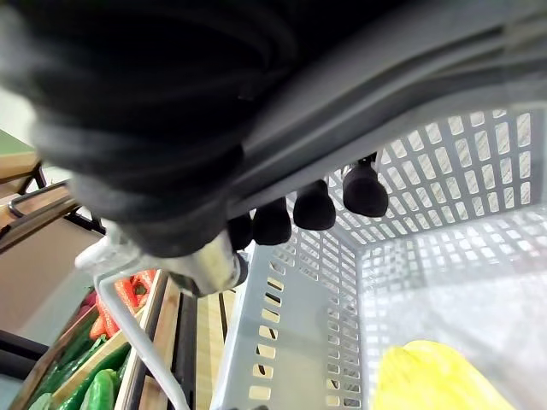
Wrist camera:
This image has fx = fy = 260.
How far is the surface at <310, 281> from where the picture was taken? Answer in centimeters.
26.8 centimeters
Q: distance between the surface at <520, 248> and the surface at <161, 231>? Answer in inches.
12.5 inches
